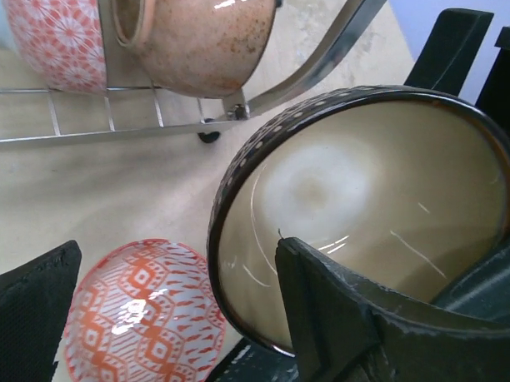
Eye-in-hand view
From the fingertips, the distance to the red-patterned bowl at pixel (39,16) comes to 5 in.
